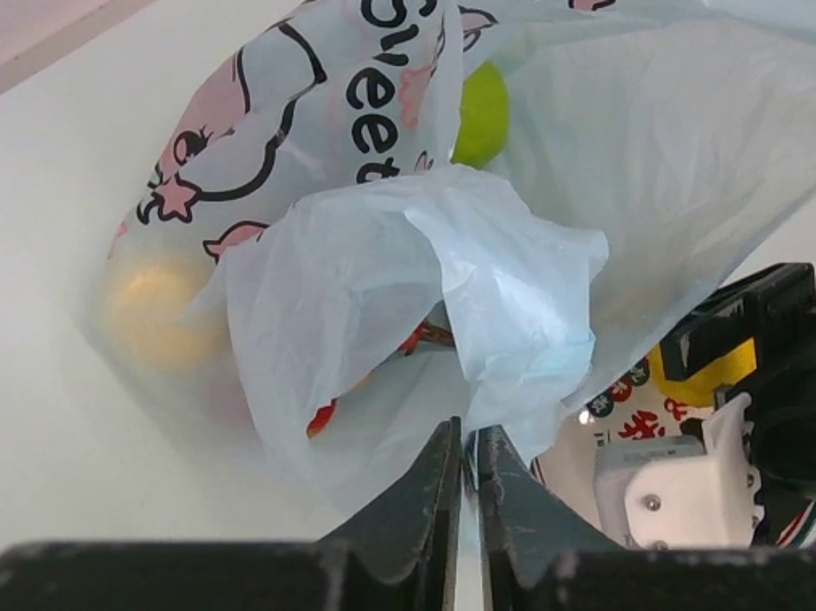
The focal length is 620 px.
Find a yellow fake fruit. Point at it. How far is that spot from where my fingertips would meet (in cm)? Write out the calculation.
Where the fingertips would meet: at (466, 428), depth ≈ 14.9 cm
Yellow fake fruit: at (144, 299), depth ≈ 35.5 cm
Forward = object depth - fingertip depth = 35.5 - 14.9 = 20.6 cm
Right of the fingertips ≈ -18.8 cm
Down from the fingertips ≈ -4.9 cm
Straight-line distance = √(forward² + right² + down²) = √(20.6² + (-18.8)² + (-4.9)²) = 28.3 cm
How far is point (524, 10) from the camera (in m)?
0.289
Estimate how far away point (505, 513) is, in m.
0.091
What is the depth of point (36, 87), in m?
0.433
